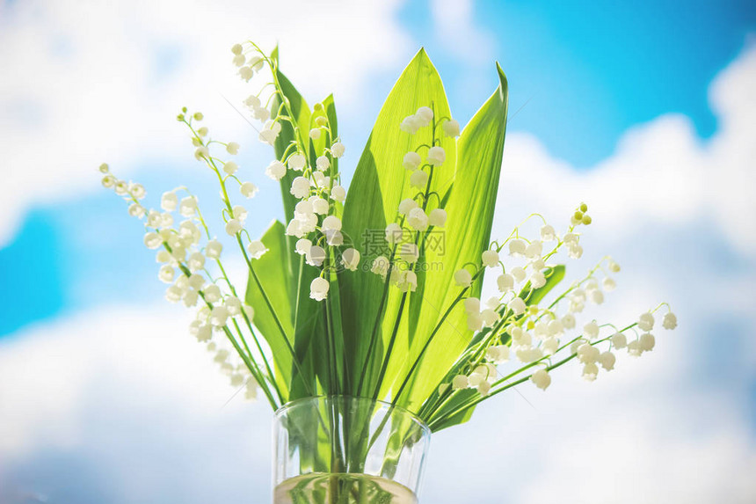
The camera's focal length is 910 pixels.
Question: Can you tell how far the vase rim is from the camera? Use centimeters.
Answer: 35.4 centimeters.

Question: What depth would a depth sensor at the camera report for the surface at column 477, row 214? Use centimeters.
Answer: 39.2 centimeters.

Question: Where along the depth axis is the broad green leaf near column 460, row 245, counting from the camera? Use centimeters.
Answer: 39.4 centimeters.

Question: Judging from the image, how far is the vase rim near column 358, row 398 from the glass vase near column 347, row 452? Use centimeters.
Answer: 2.1 centimeters.

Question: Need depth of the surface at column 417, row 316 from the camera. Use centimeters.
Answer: 39.0 centimeters.

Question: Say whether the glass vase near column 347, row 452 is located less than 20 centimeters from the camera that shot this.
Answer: No.

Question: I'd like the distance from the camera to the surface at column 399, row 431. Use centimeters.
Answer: 35.5 centimeters.

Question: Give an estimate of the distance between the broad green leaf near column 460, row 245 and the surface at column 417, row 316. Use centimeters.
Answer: 3.5 centimeters.

